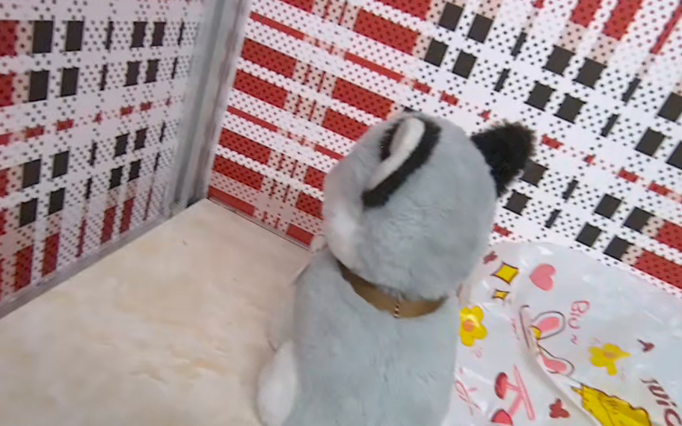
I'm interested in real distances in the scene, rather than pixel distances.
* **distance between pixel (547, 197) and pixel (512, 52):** 0.15m
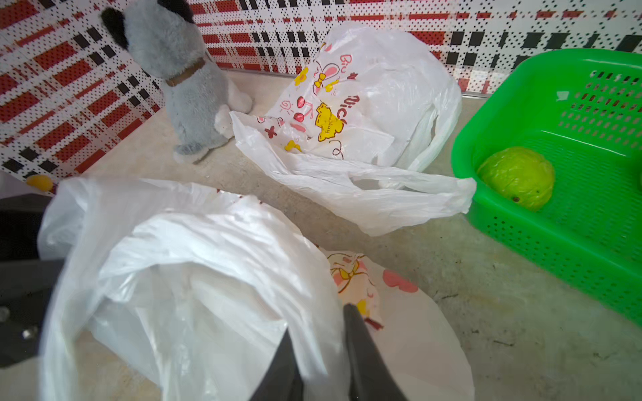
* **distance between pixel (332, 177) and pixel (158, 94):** 0.67m
